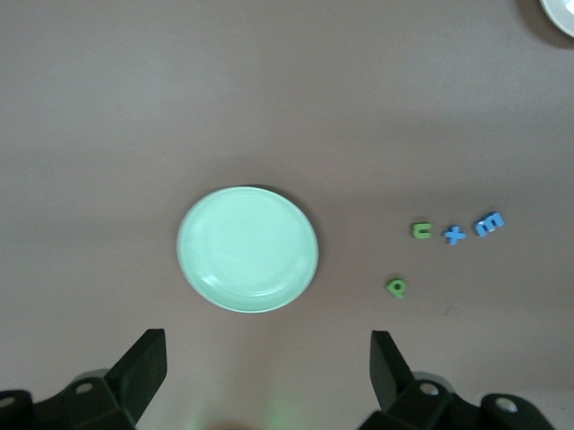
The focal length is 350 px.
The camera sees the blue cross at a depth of twenty inches.
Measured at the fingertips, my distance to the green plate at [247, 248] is fourteen inches.
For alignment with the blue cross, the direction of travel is right.
